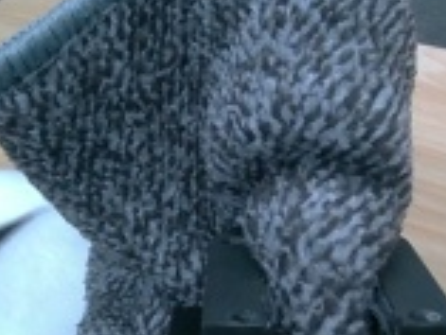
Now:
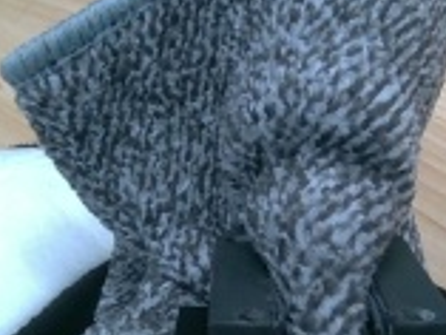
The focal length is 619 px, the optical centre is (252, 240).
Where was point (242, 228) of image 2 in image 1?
moved
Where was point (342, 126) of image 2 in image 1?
moved
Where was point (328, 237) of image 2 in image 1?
moved
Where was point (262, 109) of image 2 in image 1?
moved
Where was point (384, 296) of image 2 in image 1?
on the gripper
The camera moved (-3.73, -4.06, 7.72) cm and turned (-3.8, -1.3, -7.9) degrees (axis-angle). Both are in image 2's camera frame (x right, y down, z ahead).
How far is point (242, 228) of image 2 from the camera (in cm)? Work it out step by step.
Same point in image 1: it moved, so can't triangulate
Estimated depth ≈ 9.4 cm
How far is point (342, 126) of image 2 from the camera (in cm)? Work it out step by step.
Same point in image 1: it moved, so can't triangulate
Estimated depth ≈ 8.5 cm
